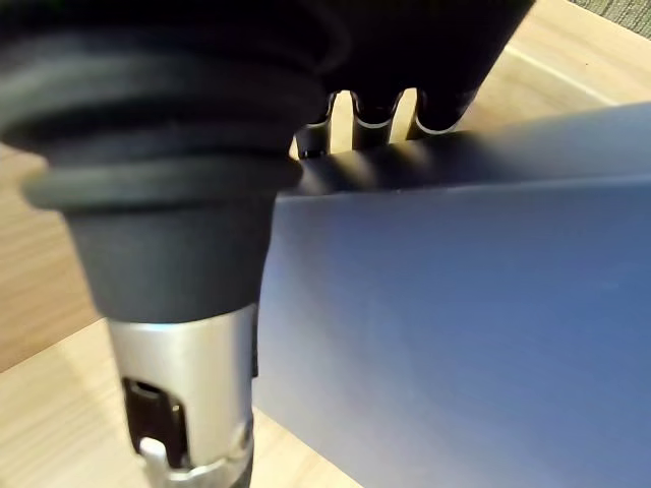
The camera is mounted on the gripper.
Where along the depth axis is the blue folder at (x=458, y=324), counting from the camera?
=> ~9.0 cm
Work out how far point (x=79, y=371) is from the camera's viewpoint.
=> ~32.3 cm
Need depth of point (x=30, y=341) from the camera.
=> ~30.0 cm
